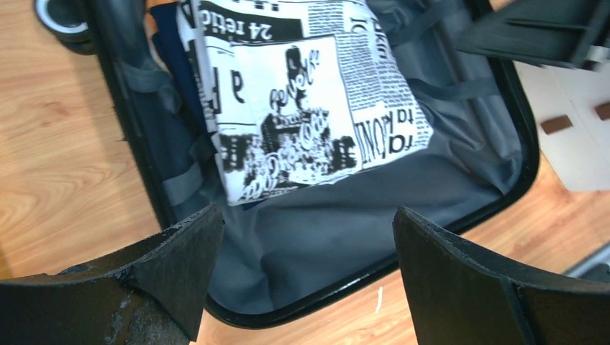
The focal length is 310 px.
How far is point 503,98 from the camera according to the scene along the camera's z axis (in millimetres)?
374

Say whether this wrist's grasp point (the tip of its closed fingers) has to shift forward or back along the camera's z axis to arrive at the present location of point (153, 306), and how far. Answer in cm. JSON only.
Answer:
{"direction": "back", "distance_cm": 6.7}

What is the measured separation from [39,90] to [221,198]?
0.227m

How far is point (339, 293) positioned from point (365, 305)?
0.505 feet

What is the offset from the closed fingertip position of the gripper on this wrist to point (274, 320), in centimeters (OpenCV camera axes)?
(-2.8, 10.2, 10.5)

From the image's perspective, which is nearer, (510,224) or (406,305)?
(406,305)

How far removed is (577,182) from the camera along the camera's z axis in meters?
0.510

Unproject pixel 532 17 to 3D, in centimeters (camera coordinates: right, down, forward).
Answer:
(15.0, -10.7, 20.7)

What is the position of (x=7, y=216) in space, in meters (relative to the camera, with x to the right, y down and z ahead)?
(-0.304, 0.041, 0.309)

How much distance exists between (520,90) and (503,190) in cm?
11.9

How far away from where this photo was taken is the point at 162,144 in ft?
0.932

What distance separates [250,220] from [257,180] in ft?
0.307

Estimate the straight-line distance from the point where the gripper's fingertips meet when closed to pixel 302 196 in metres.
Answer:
0.220

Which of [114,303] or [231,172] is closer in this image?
[114,303]

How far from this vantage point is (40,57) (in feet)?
1.095

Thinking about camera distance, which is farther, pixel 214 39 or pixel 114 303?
pixel 214 39

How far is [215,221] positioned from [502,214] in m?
0.491

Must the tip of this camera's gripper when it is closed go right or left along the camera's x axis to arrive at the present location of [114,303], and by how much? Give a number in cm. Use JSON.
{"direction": "left", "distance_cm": 4.0}

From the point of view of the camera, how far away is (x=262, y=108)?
0.959 ft

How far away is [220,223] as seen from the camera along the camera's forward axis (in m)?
0.145

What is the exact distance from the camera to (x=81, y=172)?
0.331 meters

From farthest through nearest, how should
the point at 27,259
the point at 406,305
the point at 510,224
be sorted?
the point at 510,224 > the point at 406,305 > the point at 27,259

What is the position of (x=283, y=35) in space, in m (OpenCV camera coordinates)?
(-0.027, -0.140, 0.308)

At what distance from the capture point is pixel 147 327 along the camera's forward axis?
79 mm

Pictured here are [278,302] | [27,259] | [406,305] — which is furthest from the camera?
[406,305]

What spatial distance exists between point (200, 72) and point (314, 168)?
0.140 meters

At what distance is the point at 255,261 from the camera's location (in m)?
0.334
